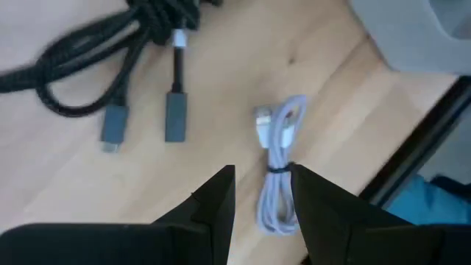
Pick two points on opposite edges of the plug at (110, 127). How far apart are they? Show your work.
Physical size: about 1.3 cm
Opposite edges: (103, 126), (124, 130)
Size in the image = sqrt((124 - 103)^2 + (130 - 126)^2) = 21 px
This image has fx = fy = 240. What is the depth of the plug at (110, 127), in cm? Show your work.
Depth = focal length * physical size / size in the image = 240 * 1.3 / 21 = 14.9 cm
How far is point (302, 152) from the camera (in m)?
0.20
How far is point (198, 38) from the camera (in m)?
0.16
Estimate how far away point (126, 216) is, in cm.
17.3
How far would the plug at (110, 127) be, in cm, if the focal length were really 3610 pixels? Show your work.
Depth = focal length * physical size / size in the image = 3610 * 1.3 / 21 = 223.5 cm
